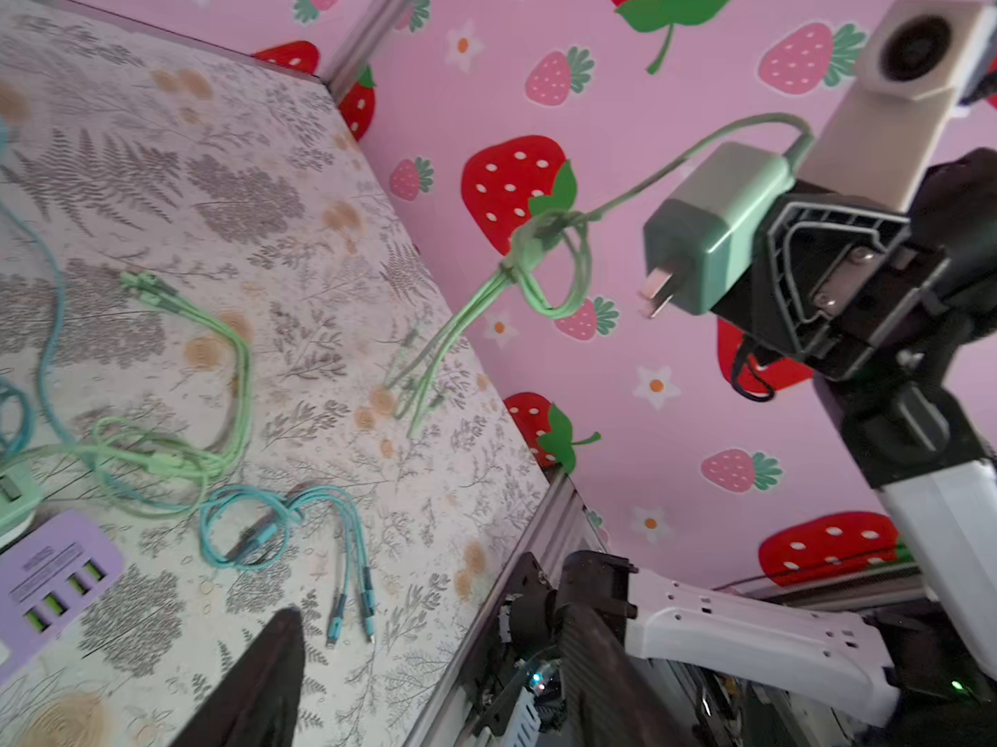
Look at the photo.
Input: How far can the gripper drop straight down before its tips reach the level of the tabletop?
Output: 11.6 inches
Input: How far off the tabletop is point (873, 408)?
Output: 15.2 inches
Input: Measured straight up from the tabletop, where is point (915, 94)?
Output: 17.6 inches
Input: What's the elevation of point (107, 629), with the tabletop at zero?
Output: 0.0 inches
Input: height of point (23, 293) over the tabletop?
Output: 0.0 inches
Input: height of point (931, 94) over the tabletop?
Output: 17.8 inches
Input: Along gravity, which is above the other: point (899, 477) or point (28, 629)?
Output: point (899, 477)
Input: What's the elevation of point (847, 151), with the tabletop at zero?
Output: 16.7 inches
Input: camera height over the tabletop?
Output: 14.6 inches
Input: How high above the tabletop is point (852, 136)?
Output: 16.8 inches
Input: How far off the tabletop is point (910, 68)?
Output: 17.7 inches
